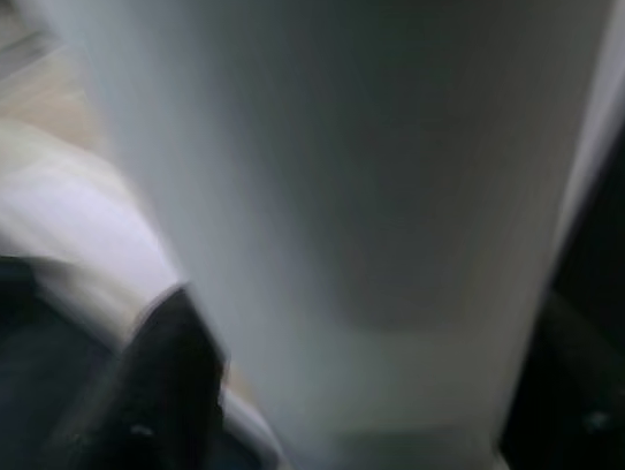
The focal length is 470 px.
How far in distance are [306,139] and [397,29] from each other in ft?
0.040

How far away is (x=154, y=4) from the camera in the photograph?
39mm

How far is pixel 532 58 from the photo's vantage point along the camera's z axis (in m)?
0.040

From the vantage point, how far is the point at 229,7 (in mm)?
38

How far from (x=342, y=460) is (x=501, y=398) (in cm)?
2.3

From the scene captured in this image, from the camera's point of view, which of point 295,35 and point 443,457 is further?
point 443,457

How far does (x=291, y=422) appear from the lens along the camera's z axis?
6.4cm

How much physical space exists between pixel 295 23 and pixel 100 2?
0.019 m

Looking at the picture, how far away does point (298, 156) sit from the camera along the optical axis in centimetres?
4.4

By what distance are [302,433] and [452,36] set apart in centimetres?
5.2

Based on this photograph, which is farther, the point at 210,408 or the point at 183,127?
the point at 210,408

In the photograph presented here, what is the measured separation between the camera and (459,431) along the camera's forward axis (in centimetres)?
6.0

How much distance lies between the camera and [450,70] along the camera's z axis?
0.127 ft

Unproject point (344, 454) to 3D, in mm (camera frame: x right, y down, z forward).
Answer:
(4, 29, 63)

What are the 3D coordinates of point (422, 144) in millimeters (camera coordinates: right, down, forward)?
(10, -8, 42)

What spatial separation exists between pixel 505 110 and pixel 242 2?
0.081ft

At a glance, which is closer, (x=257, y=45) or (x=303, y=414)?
(x=257, y=45)

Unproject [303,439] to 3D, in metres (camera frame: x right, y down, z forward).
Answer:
(-0.001, 0.028, 0.065)

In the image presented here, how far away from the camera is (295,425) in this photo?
6.4 centimetres

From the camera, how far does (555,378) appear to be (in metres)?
0.062

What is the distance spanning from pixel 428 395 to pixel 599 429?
0.022m
